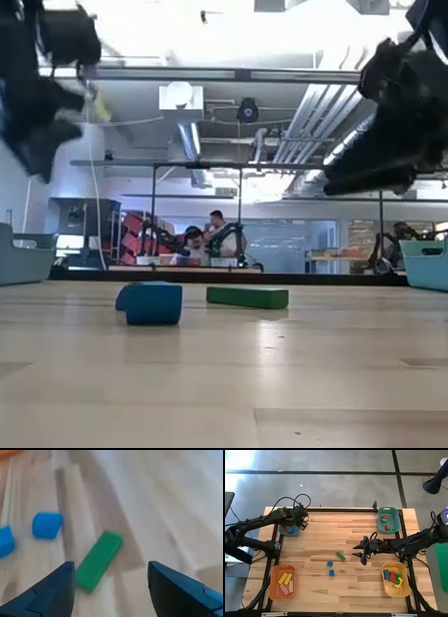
Question: Sideways, where's the green bar at (99, 560) compared to the fingertips?
Answer: Left by 0.5 cm

Question: What's the z-distance of the green bar at (99, 560) from the camera?
Answer: 22.6 cm

